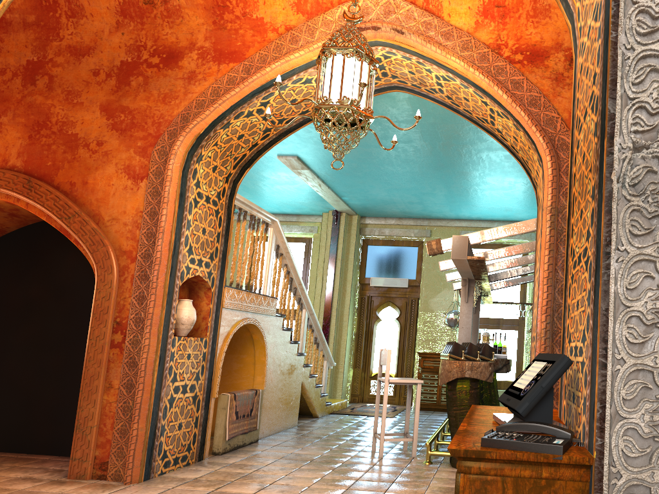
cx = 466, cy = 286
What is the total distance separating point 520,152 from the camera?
5.93 metres

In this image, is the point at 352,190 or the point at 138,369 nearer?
the point at 138,369

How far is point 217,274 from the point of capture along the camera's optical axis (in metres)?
6.21

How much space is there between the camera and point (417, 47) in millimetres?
5334

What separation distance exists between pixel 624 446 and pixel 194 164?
214 inches

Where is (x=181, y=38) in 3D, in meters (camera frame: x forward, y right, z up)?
(5.53, -2.87, 2.50)

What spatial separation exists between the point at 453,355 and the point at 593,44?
4.46m

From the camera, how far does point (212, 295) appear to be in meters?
6.13

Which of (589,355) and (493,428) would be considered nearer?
(589,355)

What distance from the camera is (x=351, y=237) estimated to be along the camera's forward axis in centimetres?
1289

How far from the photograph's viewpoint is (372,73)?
14.3 ft

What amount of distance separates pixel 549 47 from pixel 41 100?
515cm

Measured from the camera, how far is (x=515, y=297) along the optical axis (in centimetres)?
1289

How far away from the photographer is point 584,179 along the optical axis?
234 centimetres

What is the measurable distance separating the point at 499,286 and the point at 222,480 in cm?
679

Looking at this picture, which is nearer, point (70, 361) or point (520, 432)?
point (520, 432)

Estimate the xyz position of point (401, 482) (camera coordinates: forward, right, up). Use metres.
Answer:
(5.53, -0.57, -1.98)

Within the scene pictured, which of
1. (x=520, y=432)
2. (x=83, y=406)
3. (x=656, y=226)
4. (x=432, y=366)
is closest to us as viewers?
(x=656, y=226)

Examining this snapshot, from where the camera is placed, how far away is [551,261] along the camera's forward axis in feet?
16.1

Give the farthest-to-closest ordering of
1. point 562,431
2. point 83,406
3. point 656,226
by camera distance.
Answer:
point 83,406
point 562,431
point 656,226

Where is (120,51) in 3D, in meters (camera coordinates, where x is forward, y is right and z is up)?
(5.58, -3.51, 2.39)

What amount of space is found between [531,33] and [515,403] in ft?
13.8

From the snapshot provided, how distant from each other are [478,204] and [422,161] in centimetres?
273
